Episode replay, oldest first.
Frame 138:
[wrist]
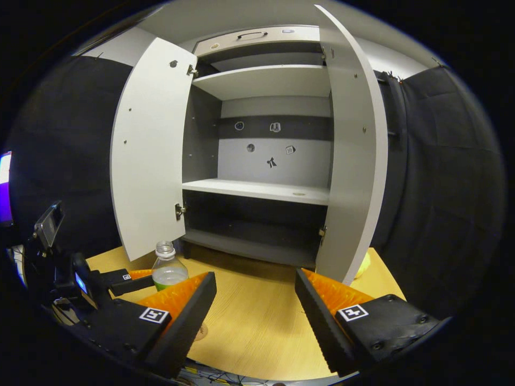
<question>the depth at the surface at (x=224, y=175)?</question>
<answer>about 753 mm</answer>
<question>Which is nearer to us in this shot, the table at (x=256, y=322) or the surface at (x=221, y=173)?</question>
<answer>the table at (x=256, y=322)</answer>
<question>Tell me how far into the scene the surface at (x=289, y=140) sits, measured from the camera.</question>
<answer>about 636 mm</answer>
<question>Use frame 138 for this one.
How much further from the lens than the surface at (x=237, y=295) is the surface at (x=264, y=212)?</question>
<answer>about 293 mm</answer>
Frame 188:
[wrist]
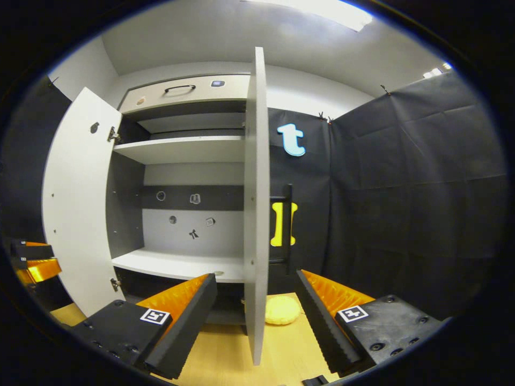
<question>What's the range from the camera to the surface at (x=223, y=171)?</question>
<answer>about 682 mm</answer>
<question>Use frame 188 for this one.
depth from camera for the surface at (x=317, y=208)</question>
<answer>about 1023 mm</answer>
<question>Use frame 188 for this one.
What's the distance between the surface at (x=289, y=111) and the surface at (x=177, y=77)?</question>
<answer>about 928 mm</answer>
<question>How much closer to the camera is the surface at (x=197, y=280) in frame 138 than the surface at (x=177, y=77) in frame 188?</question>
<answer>340 mm</answer>
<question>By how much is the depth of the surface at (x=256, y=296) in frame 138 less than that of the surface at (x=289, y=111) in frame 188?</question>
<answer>717 mm</answer>
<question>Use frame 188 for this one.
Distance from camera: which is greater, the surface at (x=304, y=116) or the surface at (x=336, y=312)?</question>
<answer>the surface at (x=304, y=116)</answer>
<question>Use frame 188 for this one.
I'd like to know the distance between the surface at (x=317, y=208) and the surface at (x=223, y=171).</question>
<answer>about 651 mm</answer>
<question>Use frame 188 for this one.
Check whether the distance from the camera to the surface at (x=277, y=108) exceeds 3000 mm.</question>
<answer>no</answer>
